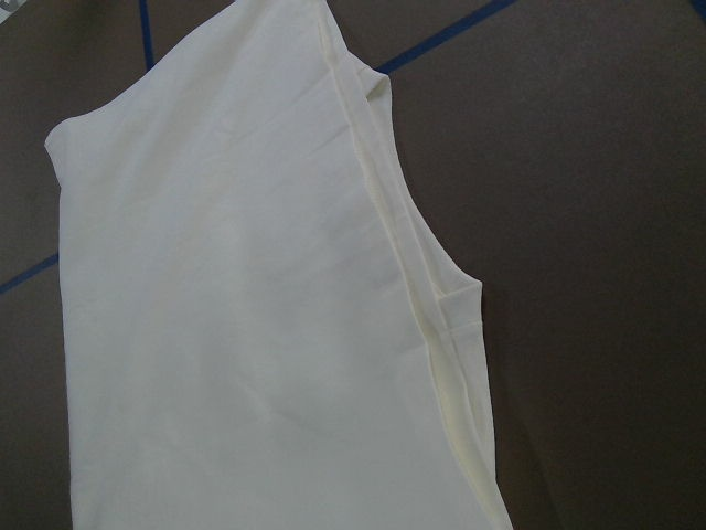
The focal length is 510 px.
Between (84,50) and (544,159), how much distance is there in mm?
519

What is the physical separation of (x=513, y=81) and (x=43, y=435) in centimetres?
45.5

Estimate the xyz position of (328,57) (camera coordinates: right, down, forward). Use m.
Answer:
(-0.020, -0.159, 0.396)

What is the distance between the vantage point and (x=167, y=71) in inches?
19.02

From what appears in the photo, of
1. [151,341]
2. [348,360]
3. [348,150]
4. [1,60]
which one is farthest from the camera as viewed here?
[1,60]

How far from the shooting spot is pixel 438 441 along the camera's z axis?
0.281m

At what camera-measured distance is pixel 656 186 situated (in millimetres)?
270

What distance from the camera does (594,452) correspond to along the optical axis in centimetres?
25.0

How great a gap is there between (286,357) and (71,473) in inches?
8.37

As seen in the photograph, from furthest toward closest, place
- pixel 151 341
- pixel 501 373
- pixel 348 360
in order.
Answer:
pixel 151 341 > pixel 348 360 > pixel 501 373

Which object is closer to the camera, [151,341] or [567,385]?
[567,385]

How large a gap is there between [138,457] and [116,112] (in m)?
0.328

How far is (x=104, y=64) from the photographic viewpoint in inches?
21.19

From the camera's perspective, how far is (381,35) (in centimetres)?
38.0

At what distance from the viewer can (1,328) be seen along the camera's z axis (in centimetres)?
49.1

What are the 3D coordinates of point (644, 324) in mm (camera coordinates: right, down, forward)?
(145, 30, 255)

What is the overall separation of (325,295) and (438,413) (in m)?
0.106

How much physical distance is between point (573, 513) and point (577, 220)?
0.495 ft

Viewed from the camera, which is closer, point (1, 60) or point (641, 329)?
point (641, 329)

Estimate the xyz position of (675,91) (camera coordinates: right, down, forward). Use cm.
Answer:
(17.6, -9.4, 27.8)

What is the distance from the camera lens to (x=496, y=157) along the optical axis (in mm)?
314

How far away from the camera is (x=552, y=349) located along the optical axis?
10.68 inches
